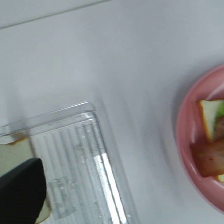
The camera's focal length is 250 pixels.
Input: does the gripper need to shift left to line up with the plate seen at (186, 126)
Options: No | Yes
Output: No
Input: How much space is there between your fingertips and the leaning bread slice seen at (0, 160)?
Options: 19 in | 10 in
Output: 10 in
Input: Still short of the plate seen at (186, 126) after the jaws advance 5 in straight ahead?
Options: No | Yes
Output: Yes
